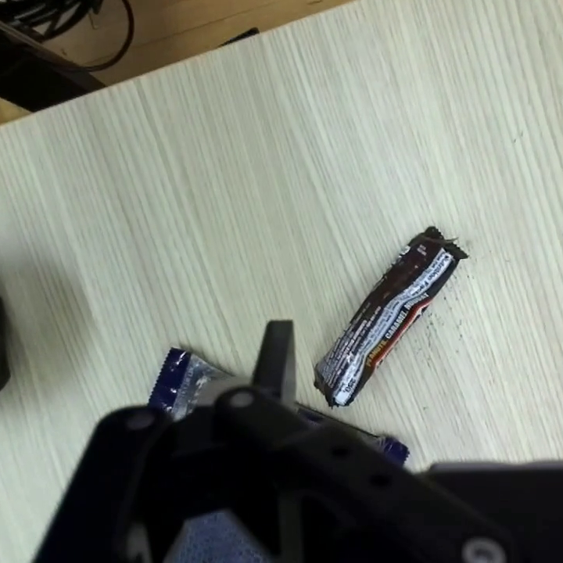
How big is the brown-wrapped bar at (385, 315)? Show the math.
Physical size ≈ 12.1 cm
Opposite edges: (323, 393), (446, 239)
Size in the image = √((446 − 323)² + (393 − 239)²) = 197 px
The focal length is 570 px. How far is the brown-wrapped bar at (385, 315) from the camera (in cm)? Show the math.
Depth = focal length × physical size ÷ size in the image = 570 × 12.1 ÷ 197 = 35.0 cm
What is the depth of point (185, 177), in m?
0.377
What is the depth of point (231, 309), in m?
0.377
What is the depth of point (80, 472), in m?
0.092
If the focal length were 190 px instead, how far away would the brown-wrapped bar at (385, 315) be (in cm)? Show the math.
Depth = focal length × physical size ÷ size in the image = 190 × 12.1 ÷ 197 = 11.7 cm
